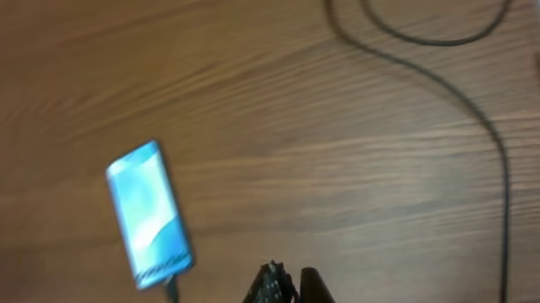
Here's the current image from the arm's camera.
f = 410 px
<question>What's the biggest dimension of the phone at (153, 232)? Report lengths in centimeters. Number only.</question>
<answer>15.7</answer>
